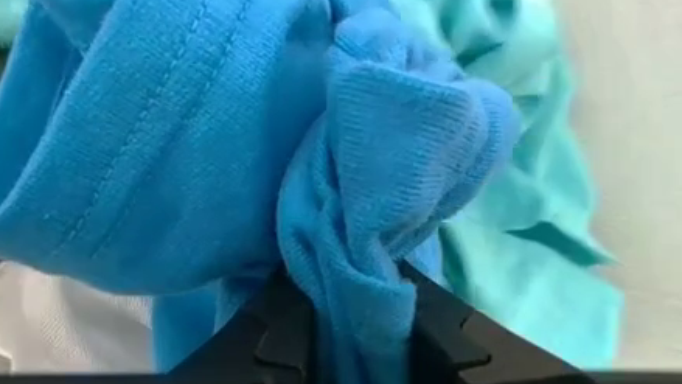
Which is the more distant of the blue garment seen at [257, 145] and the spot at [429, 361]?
I think the blue garment seen at [257, 145].

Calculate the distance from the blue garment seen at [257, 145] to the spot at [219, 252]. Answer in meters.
Approximately 0.023 meters.

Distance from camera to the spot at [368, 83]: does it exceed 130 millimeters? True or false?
false

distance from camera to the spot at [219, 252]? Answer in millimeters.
Approximately 97 millimeters.

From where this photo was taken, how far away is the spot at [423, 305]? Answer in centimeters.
Somewhere near 8.0 centimeters.

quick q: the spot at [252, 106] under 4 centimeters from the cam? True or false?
false

